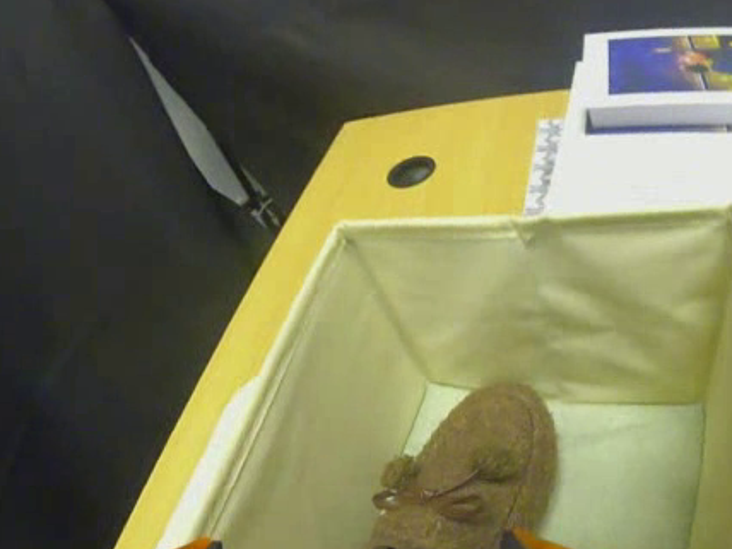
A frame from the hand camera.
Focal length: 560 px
What depth would a depth sensor at the camera report for pixel (493, 383) (cm)?
33.8 cm

How far away does the brown moccasin shoe at (447, 513) sit from the point where this was shot (cm)?
26.0 cm

depth of pixel (108, 12)
Measure in cm.
74.2 cm

What's the camera's distance to pixel (366, 351) (cm)?
29.1 cm

Tell me how far into the scene pixel (695, 510) sits, measured from the camera. Measure in cm.
23.1 cm

What's the z-distance of pixel (89, 11) from the camera (cm)?
71.3 cm

